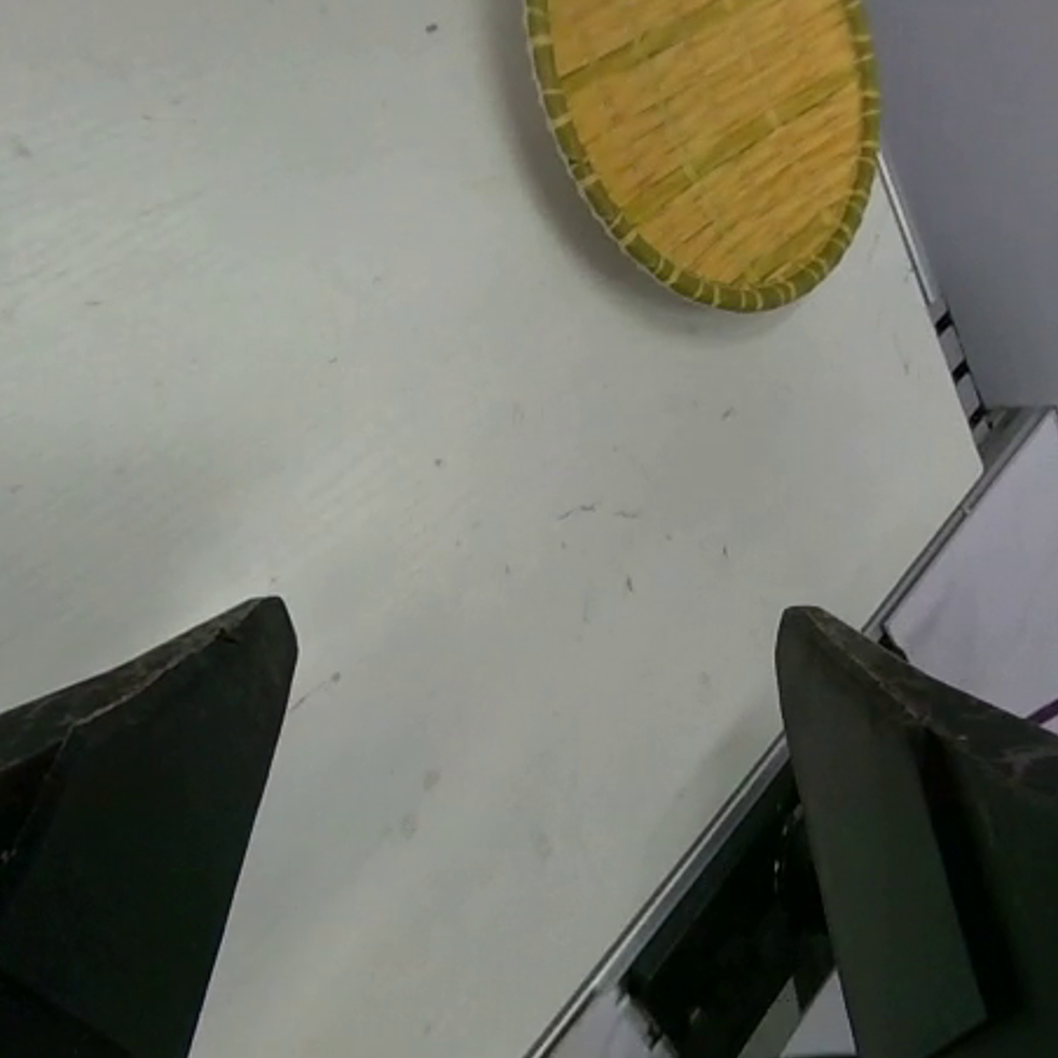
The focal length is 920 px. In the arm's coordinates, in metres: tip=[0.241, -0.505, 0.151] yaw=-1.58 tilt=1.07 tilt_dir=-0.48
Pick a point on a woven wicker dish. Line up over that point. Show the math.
Woven wicker dish: pixel (708, 78)
Spot straight below the gripper: (237, 588)
Error right in the image ≈ 0.167 m
Error up in the image ≈ 0.187 m
Image right, in the arm's axes = (cos(yaw), sin(yaw)) = (cos(-1.58), sin(-1.58)) = (-0.009, -1.000)
Image up, in the arm's axes = (-sin(yaw), cos(yaw)) = (1.000, -0.009)
Move = error right * image right + error up * image up = 0.167 * (-0.009, -1.000) + 0.187 * (1.000, -0.009) = (0.185, -0.169) m
Target = tip + move = (0.241, -0.505) + (0.185, -0.169) = (0.426, -0.674) m
Distance to move = sqrt(0.185^2 + (-0.169)^2) = 0.251 m
Lined up to begin with (within 0.02 m)? 0.251 >= 0.02, so no
